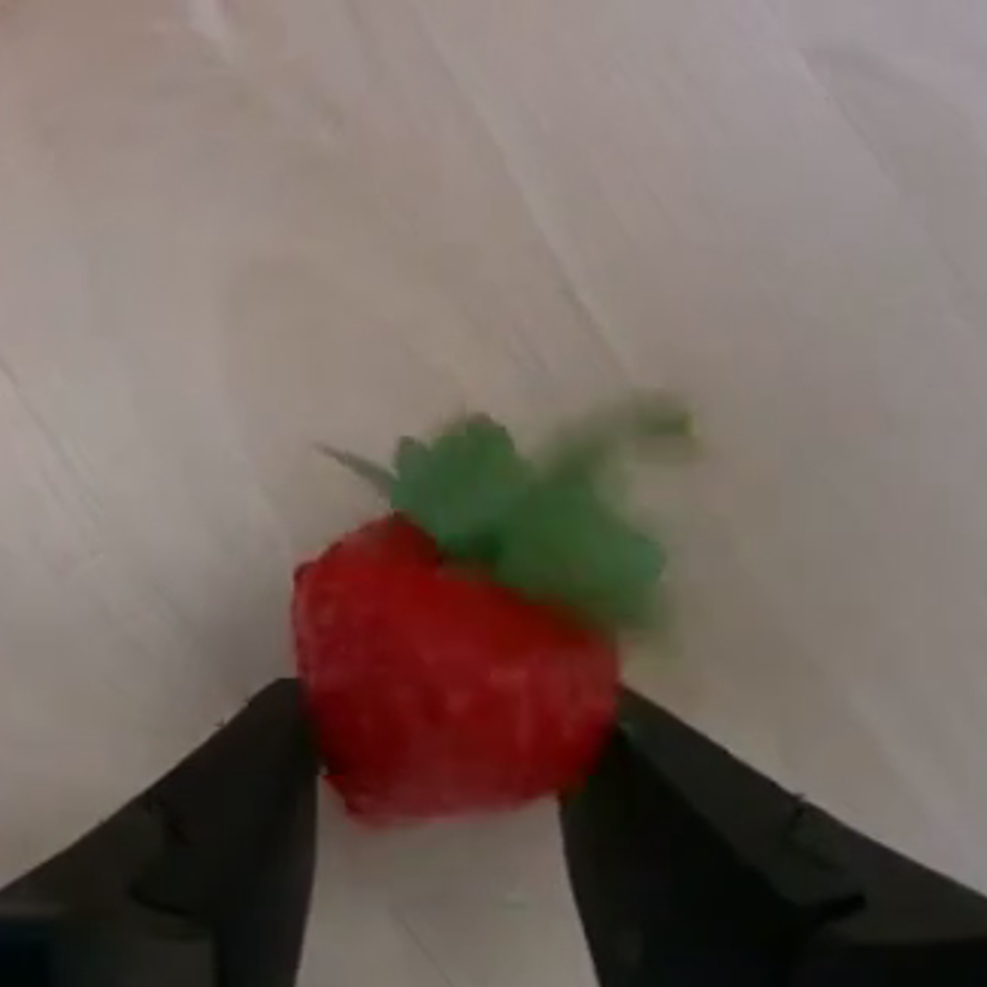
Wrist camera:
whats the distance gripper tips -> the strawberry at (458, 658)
2.4 centimeters
